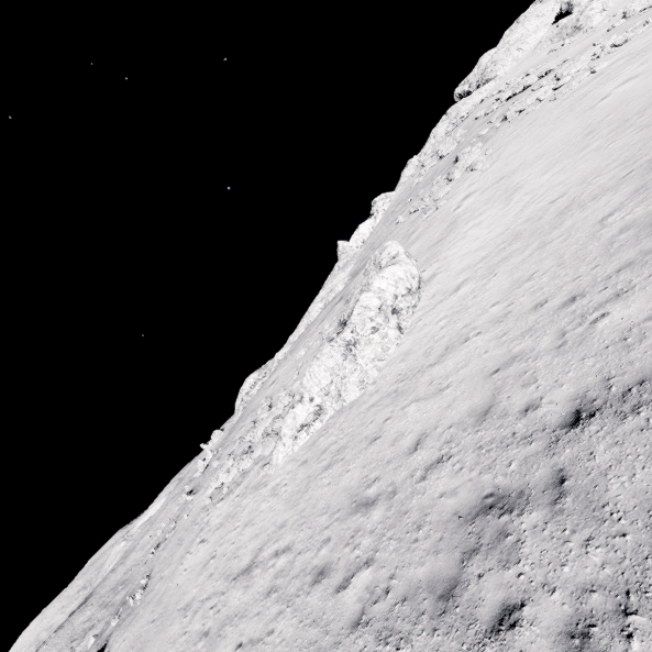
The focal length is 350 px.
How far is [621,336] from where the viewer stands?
7.50 metres

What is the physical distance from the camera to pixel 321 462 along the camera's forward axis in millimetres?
13560

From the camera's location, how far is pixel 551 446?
6.78 m

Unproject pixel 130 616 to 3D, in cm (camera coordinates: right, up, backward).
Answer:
(-983, -1457, -1754)

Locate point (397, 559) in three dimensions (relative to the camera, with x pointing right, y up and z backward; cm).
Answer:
(151, -492, -751)

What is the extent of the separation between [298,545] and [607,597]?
8.30m

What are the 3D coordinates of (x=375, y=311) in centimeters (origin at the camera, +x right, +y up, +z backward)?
(225, 66, -1611)

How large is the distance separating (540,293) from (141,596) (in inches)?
923

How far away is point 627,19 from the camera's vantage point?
31036mm

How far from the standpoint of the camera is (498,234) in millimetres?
16640

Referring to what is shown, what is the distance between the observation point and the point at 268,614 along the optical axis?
943 cm

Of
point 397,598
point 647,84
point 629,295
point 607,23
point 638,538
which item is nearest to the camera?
point 638,538

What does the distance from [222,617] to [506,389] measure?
36.1 ft

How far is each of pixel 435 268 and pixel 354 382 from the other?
7.98 m

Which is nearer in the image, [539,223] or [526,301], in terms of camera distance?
[526,301]

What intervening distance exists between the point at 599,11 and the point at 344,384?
205 feet

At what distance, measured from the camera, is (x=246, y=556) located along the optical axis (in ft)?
41.4

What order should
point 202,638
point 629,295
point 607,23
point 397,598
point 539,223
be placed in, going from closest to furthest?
1. point 397,598
2. point 629,295
3. point 202,638
4. point 539,223
5. point 607,23

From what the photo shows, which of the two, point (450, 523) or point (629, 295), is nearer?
point (450, 523)

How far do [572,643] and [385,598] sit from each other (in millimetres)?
3556

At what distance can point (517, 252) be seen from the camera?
47.0ft

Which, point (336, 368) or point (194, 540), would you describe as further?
point (194, 540)

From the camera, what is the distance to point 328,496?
11466 millimetres
